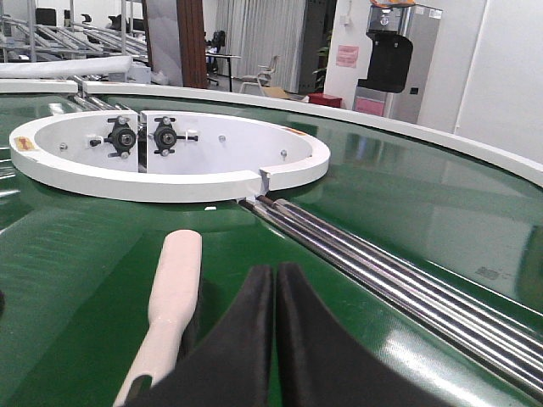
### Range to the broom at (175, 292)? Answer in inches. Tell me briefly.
Depth: 13.1 inches.

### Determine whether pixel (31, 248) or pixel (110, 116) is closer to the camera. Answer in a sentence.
Pixel (31, 248) is the nearer one.

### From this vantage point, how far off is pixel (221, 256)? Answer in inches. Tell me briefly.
Maybe 20.1 inches.

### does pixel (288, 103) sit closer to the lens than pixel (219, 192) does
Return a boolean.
False

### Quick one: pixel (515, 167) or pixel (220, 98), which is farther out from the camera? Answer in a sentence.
My answer is pixel (220, 98).

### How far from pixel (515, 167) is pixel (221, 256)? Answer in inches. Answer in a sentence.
They're about 35.0 inches apart.

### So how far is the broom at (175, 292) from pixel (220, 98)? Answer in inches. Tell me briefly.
Roughly 55.3 inches in a straight line.

